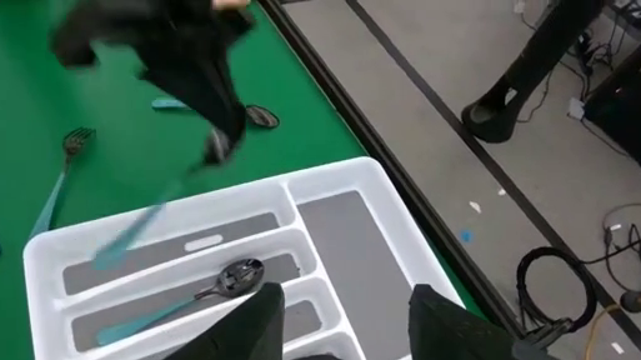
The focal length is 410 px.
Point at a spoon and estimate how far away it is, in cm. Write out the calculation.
Pixel: (240, 275)
Endpoints: (103, 345), (263, 266)
Size in the image = √((263 - 103)² + (345 - 266)²) = 178 px
Actual size ≈ 17.0 cm
Depth = focal length · actual size / size in the image = 410 · 17.0 / 178 = 39.2 cm
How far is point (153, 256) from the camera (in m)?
0.431
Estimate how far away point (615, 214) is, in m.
1.829
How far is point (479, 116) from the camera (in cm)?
188.1
